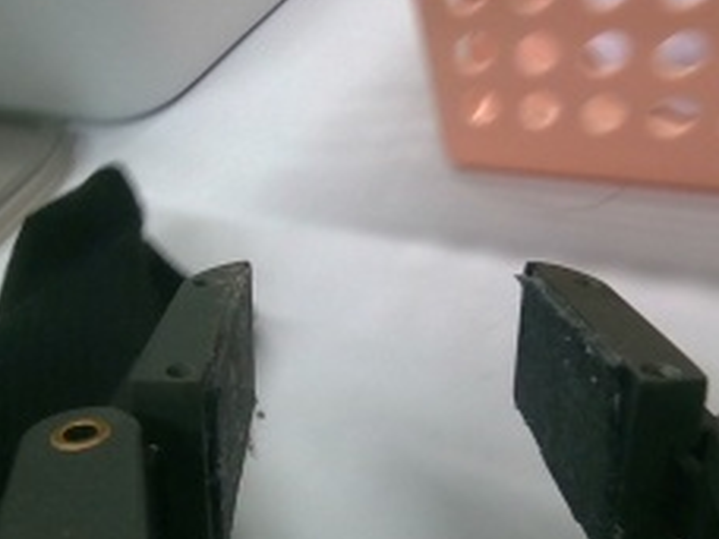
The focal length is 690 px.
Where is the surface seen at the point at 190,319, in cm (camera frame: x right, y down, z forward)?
(-2.2, 0.7, 9.0)

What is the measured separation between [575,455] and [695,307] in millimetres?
85

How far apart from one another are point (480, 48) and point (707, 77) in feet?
0.162

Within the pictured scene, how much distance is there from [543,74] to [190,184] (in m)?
0.117

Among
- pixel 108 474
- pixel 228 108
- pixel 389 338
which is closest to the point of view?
pixel 108 474

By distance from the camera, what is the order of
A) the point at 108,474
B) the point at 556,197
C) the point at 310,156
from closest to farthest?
the point at 108,474 < the point at 556,197 < the point at 310,156

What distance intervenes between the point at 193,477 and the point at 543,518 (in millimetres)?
71

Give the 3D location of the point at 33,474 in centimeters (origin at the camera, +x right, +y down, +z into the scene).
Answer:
(-3.2, 2.0, 6.5)

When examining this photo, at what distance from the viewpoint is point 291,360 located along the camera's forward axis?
0.159m

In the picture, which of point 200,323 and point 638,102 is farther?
point 638,102

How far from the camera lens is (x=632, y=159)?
0.170m

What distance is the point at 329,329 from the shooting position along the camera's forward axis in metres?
0.164

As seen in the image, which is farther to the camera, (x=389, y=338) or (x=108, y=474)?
(x=389, y=338)

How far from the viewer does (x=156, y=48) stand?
249mm

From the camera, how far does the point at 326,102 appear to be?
0.243m

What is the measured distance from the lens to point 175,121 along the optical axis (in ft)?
0.842

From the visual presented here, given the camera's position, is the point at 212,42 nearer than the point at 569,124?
No

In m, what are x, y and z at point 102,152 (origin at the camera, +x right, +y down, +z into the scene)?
(-0.095, -0.043, 0.250)

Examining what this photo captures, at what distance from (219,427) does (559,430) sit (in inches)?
1.56

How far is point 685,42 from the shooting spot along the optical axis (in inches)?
5.67

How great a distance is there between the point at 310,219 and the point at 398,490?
0.090 meters

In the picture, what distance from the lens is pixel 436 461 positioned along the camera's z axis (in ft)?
0.435

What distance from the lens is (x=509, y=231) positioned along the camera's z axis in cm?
17.5
